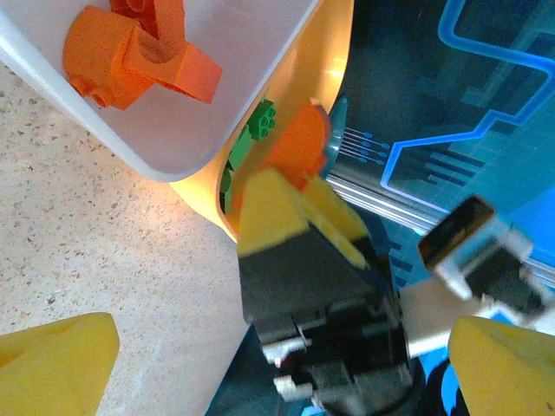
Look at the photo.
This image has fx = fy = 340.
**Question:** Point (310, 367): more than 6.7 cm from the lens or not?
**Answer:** Yes

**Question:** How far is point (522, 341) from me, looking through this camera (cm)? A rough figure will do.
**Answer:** 7 cm.

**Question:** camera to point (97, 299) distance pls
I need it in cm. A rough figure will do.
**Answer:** I'd estimate 26 cm.

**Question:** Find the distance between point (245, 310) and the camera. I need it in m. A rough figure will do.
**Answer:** Close to 0.15 m.

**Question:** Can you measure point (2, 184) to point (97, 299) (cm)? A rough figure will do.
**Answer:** 13 cm or so.

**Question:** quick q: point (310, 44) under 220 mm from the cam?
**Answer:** No

